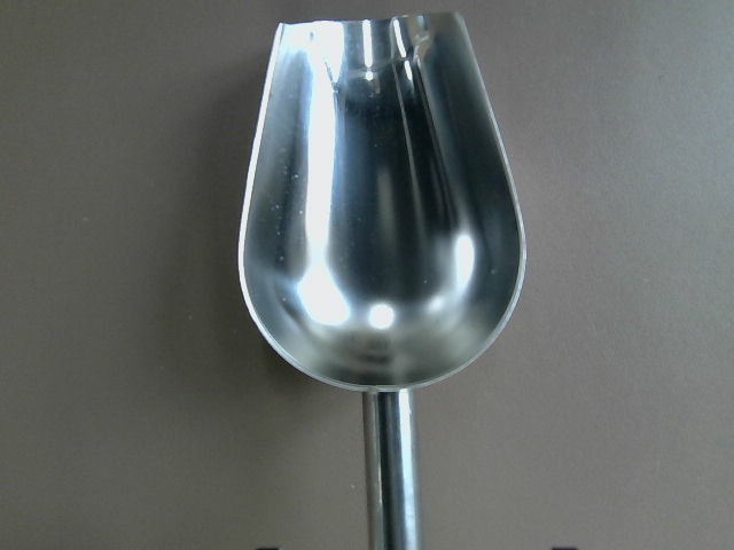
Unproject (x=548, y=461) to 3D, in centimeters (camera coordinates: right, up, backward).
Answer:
(7.5, -7.8, -22.0)

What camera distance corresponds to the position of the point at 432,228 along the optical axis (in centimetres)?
16.9

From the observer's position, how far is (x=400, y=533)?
0.701 feet

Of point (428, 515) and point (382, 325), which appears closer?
point (382, 325)

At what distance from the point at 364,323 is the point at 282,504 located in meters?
0.109

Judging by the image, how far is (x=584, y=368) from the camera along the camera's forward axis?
21.8 centimetres

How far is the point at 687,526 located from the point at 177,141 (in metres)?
0.265

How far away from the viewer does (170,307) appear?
223 millimetres

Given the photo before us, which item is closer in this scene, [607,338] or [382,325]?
[382,325]

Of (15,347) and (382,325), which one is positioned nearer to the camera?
(382,325)

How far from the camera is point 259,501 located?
22.4 cm

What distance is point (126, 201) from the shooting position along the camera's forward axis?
0.729 feet

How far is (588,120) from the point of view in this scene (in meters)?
0.215

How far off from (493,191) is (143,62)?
0.510 feet

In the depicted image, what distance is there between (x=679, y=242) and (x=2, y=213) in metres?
0.282

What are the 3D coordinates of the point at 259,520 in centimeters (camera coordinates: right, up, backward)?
(-4.6, -10.5, -22.4)

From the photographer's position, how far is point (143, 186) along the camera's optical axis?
22.2 cm

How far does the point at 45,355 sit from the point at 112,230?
0.061 m

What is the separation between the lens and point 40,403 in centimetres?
22.6

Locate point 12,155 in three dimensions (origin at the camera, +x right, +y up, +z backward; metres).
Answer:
(-0.151, 0.050, -0.223)

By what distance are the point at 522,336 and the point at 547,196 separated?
58 mm
